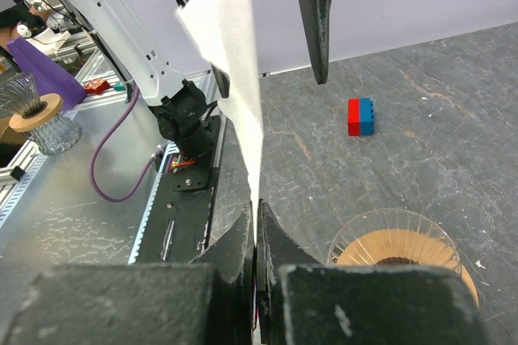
(1) How wide do my fingers need to spread to hold the red-and-blue brick at (x=359, y=104)?
Solution: To fit around the red-and-blue brick at (x=359, y=104), the fingers should spread 4.1cm.
(2) Between the red-and-blue brick at (x=359, y=104) and the filter at (x=391, y=236), which is at greater depth?
Solution: Of the red-and-blue brick at (x=359, y=104) and the filter at (x=391, y=236), the more remote from the camera is the red-and-blue brick.
(3) Judging from the image, how far is the red-and-blue brick at (x=359, y=104) from the filter at (x=391, y=236)?
Solution: The 3D distance between the red-and-blue brick at (x=359, y=104) and the filter at (x=391, y=236) comes to 30.0cm.
